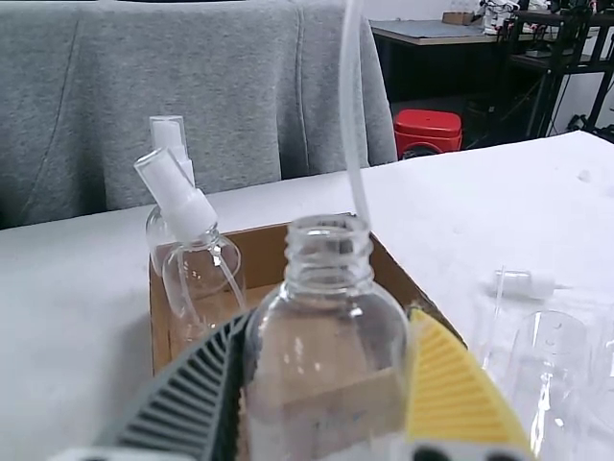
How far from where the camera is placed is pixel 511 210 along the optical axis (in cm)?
47.4

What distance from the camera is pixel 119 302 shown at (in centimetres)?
35.0

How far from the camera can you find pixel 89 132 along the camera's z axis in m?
0.443

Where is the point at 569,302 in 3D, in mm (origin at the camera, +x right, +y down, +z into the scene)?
(209, 57, 347)

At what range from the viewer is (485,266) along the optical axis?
388mm

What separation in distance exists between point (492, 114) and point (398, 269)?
7.707 ft

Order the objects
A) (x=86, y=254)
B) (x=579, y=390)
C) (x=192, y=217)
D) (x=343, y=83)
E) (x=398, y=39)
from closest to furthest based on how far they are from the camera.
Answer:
(x=192, y=217), (x=579, y=390), (x=86, y=254), (x=343, y=83), (x=398, y=39)

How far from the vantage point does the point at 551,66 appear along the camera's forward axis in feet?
6.189

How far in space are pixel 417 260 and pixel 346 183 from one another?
0.171m

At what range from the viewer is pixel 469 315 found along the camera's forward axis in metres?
0.336

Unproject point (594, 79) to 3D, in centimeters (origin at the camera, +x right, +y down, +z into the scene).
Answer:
(164.3, -87.2, 248.5)

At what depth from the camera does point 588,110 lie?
102.07 inches

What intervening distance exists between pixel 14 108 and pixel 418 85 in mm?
2129

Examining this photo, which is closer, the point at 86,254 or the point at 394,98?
the point at 86,254

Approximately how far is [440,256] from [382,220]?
3.15 inches

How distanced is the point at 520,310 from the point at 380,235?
0.144 metres

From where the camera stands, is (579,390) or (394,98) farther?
(394,98)

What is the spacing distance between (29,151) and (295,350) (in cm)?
45.2

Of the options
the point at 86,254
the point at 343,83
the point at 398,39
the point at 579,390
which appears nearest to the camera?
the point at 579,390

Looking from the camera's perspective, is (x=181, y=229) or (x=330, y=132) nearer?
(x=181, y=229)

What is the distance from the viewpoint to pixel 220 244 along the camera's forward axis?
0.243 meters

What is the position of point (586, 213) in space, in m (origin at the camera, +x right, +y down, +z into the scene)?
(0.299, -0.019, 0.467)

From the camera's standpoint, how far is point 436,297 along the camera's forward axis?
0.353 metres
